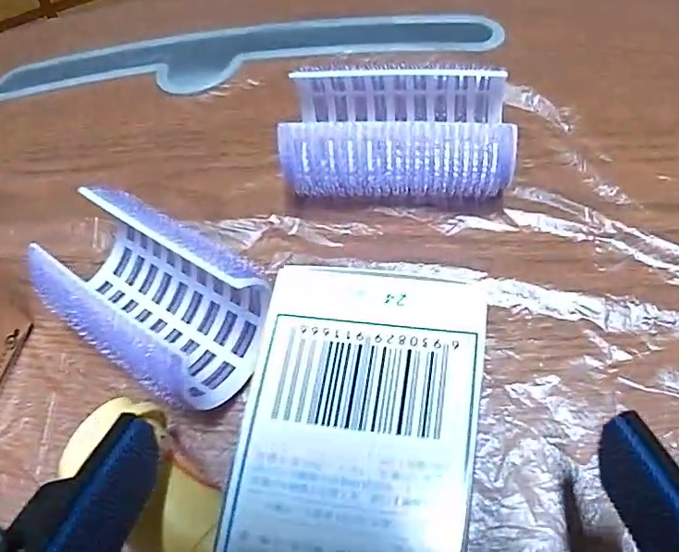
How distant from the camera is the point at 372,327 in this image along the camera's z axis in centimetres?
11.0

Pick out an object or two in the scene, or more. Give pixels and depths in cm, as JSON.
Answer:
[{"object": "white barcoded carton", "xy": [353, 462], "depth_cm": 9.6}, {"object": "yellow cup", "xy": [168, 508], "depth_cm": 11.4}]

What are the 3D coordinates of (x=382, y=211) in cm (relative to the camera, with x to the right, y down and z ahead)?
(1.3, -2.0, 17.9)

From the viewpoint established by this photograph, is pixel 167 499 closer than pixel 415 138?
Yes

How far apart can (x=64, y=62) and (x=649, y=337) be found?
0.292 m

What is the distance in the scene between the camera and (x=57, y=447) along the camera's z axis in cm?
15.0

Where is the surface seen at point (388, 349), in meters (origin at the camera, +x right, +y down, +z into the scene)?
(0.009, 0.014, 0.107)

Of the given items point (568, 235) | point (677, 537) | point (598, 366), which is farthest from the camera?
point (568, 235)

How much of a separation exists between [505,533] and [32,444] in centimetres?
13.7

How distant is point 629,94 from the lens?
0.197 meters

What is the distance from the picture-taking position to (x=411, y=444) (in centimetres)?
9.7

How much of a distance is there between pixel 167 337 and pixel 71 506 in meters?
0.087

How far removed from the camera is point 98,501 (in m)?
0.084

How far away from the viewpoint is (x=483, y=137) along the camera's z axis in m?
0.150

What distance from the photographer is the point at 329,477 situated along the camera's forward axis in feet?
0.313

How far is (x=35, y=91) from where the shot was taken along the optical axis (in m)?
0.250

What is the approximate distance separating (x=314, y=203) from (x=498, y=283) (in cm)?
6.5

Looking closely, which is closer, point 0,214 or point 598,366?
point 598,366
